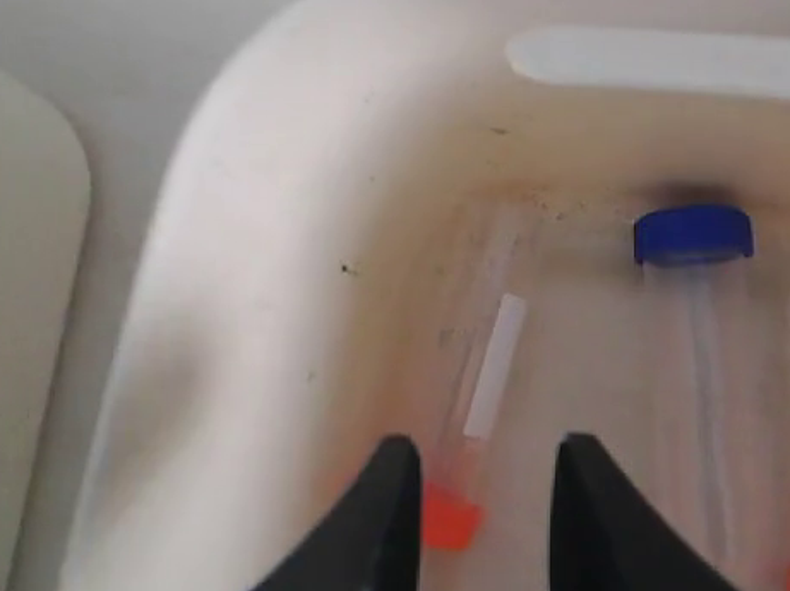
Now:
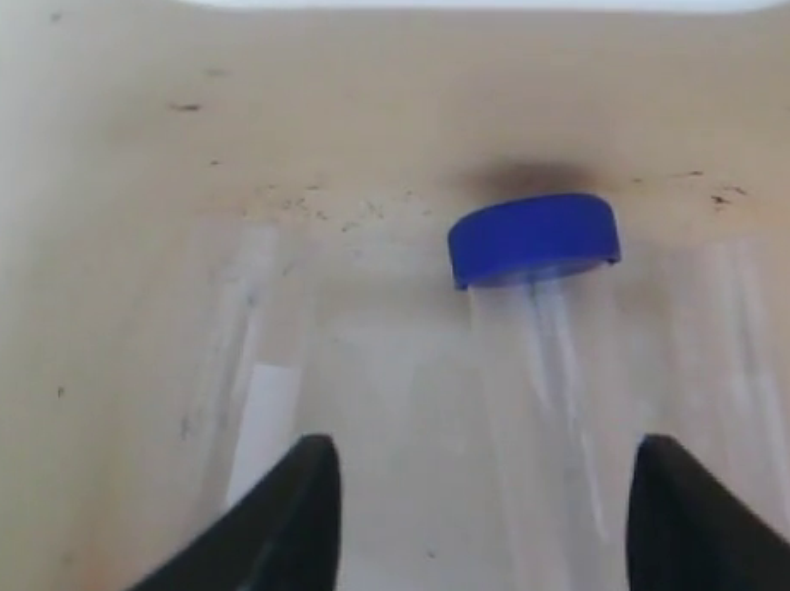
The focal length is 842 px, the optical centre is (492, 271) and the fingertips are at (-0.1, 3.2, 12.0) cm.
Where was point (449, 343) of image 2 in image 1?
[628, 303]
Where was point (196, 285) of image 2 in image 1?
[459, 246]
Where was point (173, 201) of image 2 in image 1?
[458, 186]
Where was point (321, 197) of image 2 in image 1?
[546, 194]
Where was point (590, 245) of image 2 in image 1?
[732, 244]
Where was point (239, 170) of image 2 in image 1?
[503, 170]
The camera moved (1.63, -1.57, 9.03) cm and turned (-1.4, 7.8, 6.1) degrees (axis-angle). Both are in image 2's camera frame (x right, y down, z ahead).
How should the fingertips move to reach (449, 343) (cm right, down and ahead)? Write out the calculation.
Same point in image 1: (628, 303)
Lens distortion: small
With the camera's turn undone = (628, 303) rotated by (1.4, -7.8, -6.1) degrees = (514, 274)
Disparity in y = 274 - 343 = -69 px
Pixels from centre = 274 - 271 = 3 px
Depth = (focal length * move down - pixels from centre * move ahead) / disparity = (842 * (-1.57) - 3 * 9.03) / (-69) = (-1321.94 - 27.09) / (-69) = -1349.03 / (-69) = 19.6 cm
Right of the camera = (x - centre x) * depth / focal length = (449 - 492) * 19.6 / 842 = -1.0 cm
Down from the camera = (y - centre y) * depth / focal length = (343 - 271) * 19.6 / 842 = 1.7 cm
Offset = (right, down, depth) - fingertips = (-1.0, 1.7, 19.6) - (-0.1, 3.2, 12.0) = (-0.9, -1.5, 7.6) cm
Between the fingers? no
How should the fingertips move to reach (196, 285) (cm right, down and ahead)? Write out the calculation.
Same point in image 1: (459, 246)
Lens distortion: small
With the camera's turn undone = (459, 246) rotated by (1.4, -7.8, -6.1) degrees = (339, 235)
Disparity in x = 339 - 196 = 143 px
Pixels from centre = 339 - 492 = -153 px
Depth = (focal length * move right - pixels from centre * move ahead) / disparity = (842 * 1.63 - (-153) * 9.03) / 143 = (1372.46 - (-1381.59)) / 143 = 2754.05 / 143 = 19.3 cm
Right of the camera = (x - centre x) * depth / focal length = (196 - 492) * 19.3 / 842 = -6.8 cm
Down from the camera = (y - centre y) * depth / focal length = (285 - 271) * 19.3 / 842 = 0.3 cm
Offset = (right, down, depth) - fingertips = (-6.8, 0.3, 19.3) - (-0.1, 3.2, 12.0) = (-6.7, -2.9, 7.3) cm
Between the fingers? no
